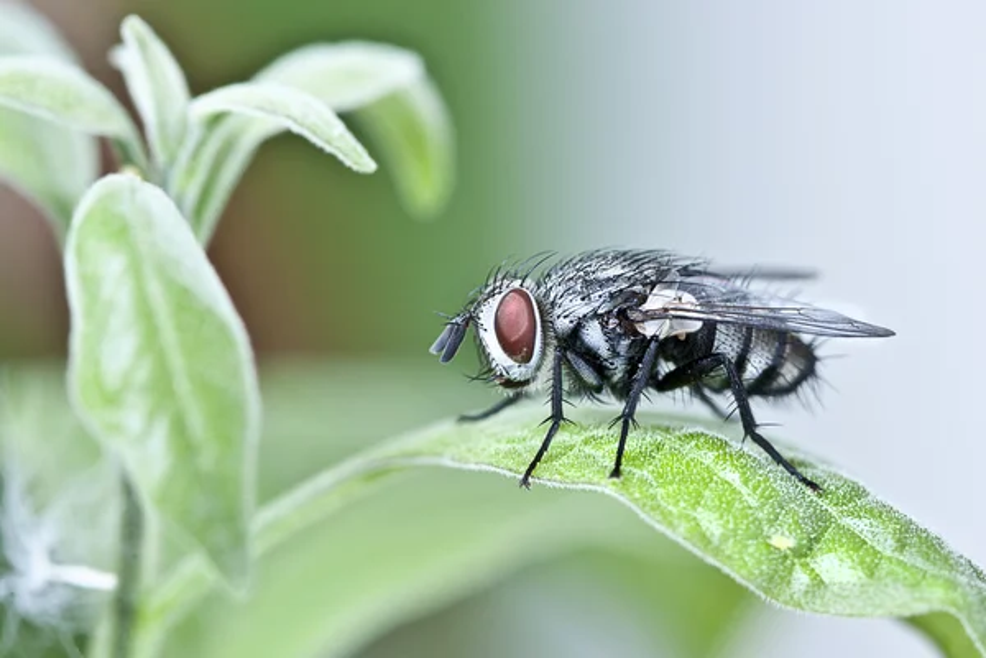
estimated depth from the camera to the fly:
50 mm.
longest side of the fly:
11 mm.
